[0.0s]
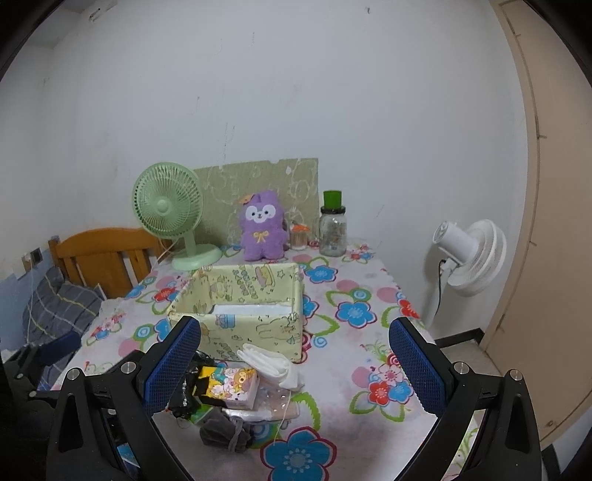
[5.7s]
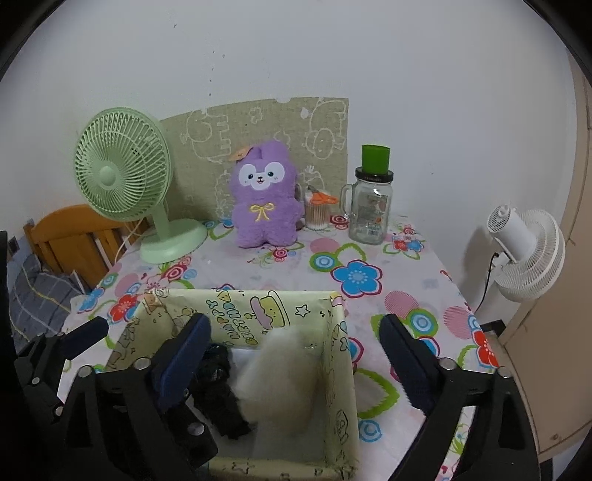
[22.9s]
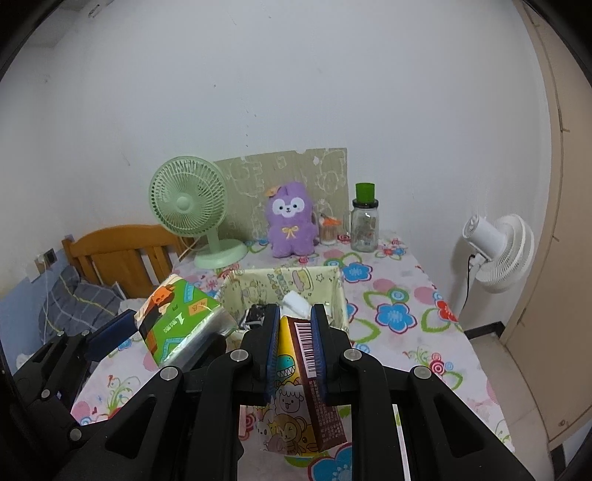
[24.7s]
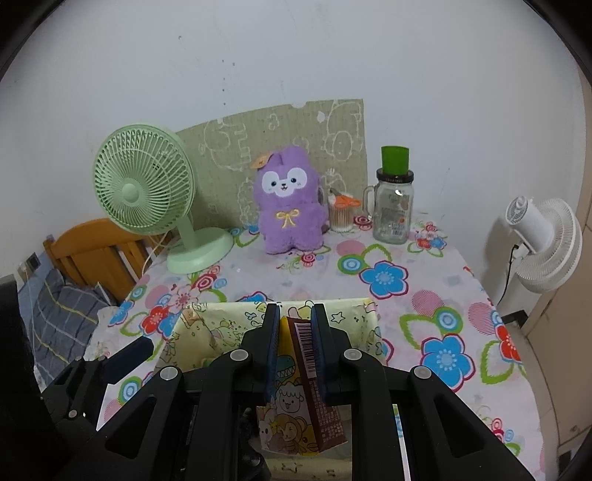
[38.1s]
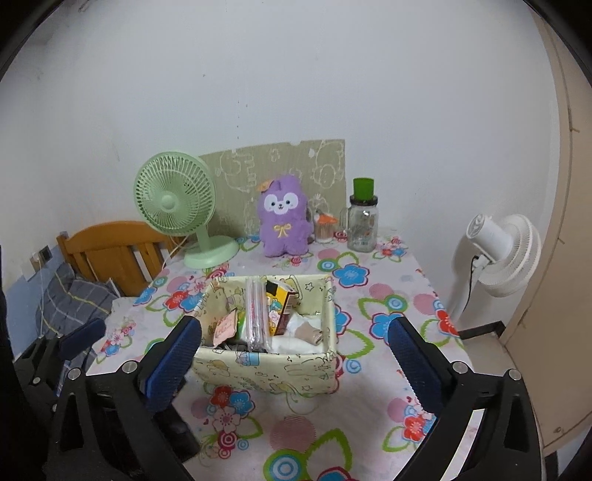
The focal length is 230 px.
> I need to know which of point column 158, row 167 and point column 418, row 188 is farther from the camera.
point column 418, row 188
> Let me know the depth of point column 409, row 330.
93 mm
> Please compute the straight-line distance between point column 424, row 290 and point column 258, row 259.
415 mm
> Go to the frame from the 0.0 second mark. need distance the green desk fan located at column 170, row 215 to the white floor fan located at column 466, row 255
904 mm
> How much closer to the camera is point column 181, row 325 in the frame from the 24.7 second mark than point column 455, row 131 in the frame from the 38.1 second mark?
297 mm
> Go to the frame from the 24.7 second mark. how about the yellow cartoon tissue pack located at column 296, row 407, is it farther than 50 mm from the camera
yes
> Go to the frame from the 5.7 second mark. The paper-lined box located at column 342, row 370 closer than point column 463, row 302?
yes
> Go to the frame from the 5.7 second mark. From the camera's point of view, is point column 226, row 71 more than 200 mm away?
yes
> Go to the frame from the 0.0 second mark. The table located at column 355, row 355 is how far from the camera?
323 mm
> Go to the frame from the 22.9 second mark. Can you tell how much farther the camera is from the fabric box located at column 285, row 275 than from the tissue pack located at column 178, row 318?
275 mm
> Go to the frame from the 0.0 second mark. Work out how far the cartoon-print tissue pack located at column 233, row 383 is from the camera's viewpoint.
226 mm
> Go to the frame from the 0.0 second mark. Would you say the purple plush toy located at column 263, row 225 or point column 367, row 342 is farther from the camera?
the purple plush toy located at column 263, row 225
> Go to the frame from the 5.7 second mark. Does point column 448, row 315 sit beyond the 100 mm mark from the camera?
yes
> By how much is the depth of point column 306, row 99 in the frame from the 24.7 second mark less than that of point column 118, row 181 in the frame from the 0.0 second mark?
274 mm
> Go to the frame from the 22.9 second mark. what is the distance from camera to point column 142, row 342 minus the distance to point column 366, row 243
-233 mm
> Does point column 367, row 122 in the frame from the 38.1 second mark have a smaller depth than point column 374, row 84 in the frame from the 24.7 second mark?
no
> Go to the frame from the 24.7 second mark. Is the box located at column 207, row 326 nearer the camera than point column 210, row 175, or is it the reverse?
the box located at column 207, row 326
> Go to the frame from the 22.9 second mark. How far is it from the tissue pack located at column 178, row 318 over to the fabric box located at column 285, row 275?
280 mm
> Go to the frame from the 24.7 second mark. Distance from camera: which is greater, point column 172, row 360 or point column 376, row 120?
point column 376, row 120
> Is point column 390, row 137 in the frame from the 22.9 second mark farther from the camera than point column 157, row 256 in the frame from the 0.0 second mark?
no
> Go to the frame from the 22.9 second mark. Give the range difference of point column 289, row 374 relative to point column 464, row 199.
-554 mm
